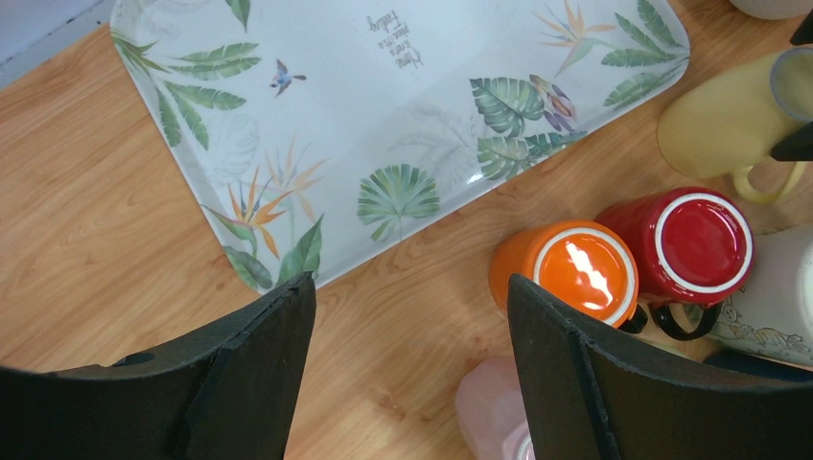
Operator: Scanning this photo from top to bottom, which do you reach first, the orange mug near (569, 254) or the yellow mug near (724, 125)?
Robot: the yellow mug
Operator: If the aim is to nudge the yellow mug near (724, 125) so it ends up nearer the orange mug near (569, 254), should the gripper contact the yellow mug near (724, 125) on its right or left side from the camera's perspective?
Robot: right
Operator: After the wrist spins the camera half a turn around its viewing axis, where would the yellow mug near (724, 125) be relative to the orange mug near (569, 254): right or left?
Robot: left
